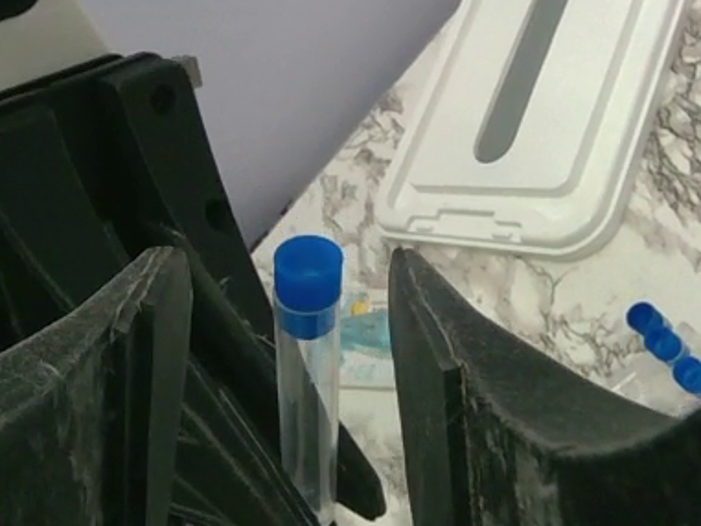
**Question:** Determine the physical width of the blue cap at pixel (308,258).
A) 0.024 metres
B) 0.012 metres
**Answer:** B) 0.012 metres

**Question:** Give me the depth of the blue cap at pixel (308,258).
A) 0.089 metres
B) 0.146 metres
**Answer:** B) 0.146 metres

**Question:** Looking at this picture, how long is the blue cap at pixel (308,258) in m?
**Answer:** 0.019 metres

